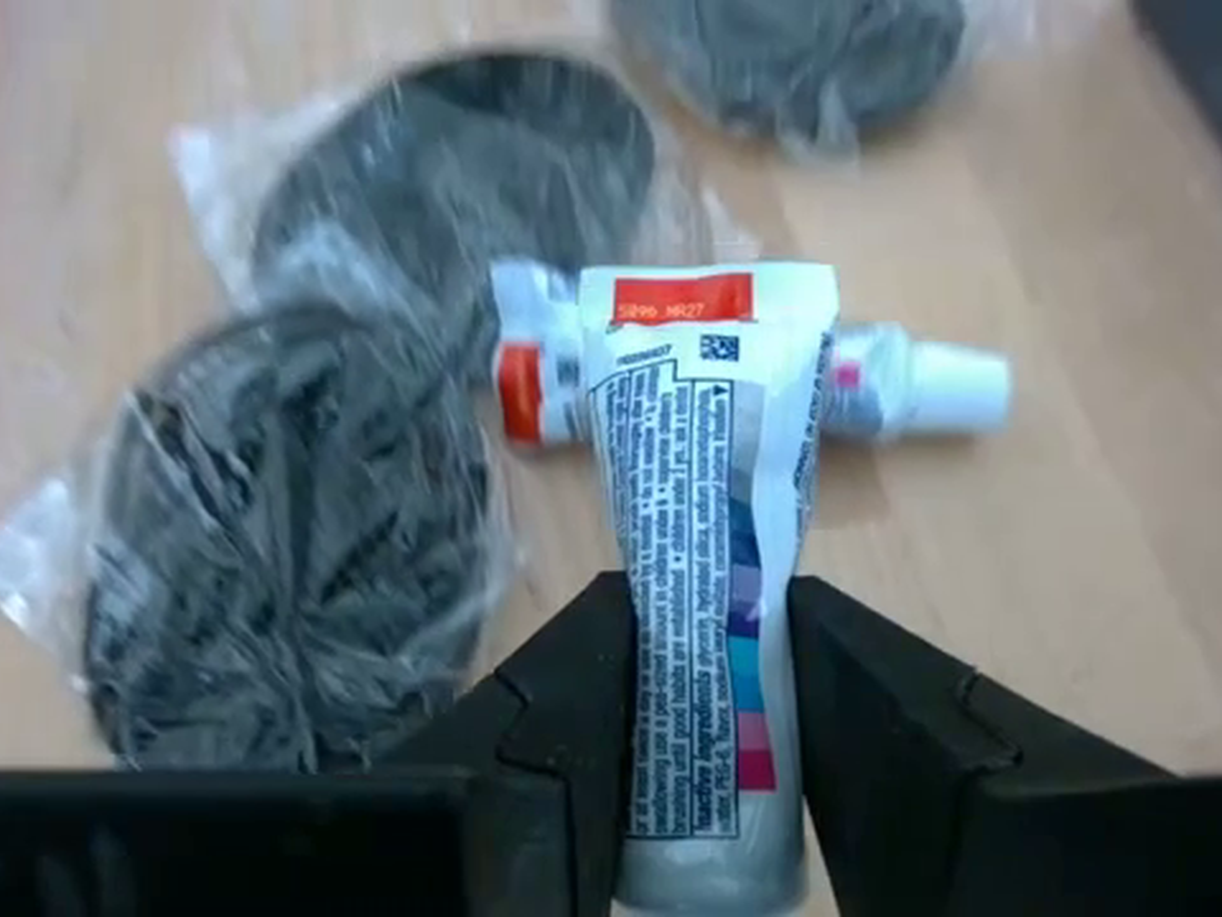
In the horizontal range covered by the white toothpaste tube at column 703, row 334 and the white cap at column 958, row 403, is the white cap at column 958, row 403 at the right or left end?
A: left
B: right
B
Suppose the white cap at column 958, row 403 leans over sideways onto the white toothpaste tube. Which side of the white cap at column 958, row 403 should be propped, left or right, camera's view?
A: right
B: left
B
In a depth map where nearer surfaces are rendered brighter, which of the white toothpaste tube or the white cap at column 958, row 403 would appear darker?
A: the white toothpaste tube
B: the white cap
B
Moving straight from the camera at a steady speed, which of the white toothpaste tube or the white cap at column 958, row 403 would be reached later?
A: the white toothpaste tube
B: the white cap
B
